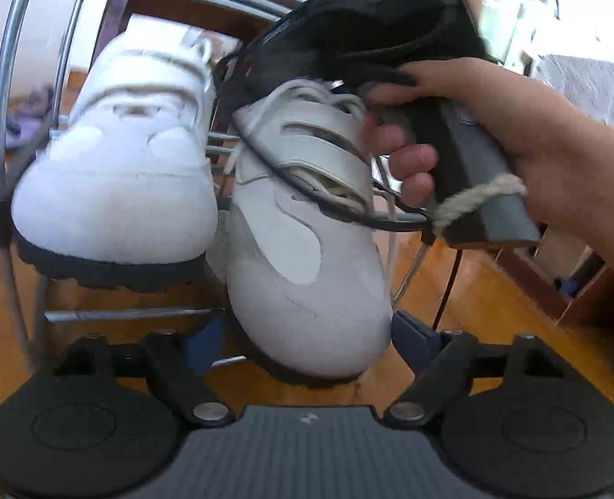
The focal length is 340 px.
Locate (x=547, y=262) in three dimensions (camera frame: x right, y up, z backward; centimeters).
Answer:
(78.3, -5.0, -89.1)

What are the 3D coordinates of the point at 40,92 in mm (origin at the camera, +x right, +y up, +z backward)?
(-880, 507, -750)

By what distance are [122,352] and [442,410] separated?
0.084 meters

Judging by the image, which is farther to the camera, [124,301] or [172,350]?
[124,301]

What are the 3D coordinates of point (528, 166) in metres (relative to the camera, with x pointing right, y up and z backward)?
(0.098, 0.036, -0.122)

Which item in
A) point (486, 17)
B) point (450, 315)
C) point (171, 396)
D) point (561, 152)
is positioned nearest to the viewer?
point (171, 396)

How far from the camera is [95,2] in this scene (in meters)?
1.052

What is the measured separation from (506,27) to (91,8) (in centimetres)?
189.6

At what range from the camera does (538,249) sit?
94.6 cm

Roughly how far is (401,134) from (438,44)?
0.050 metres

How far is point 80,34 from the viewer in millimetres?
1118

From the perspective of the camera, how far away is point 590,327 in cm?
80.4

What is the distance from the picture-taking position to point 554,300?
0.758m

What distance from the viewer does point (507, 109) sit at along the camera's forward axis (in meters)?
0.114

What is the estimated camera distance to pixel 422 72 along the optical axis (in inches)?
5.14

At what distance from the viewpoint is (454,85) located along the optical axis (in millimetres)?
124

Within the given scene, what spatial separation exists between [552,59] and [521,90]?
110.0 centimetres

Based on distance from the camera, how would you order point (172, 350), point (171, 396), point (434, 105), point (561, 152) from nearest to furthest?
point (171, 396), point (172, 350), point (561, 152), point (434, 105)

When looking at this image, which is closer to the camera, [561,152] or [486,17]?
[561,152]

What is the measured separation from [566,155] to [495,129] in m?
0.035

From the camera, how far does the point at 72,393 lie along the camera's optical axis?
0.056 metres

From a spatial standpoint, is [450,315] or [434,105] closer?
[434,105]

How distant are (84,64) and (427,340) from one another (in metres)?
1.885
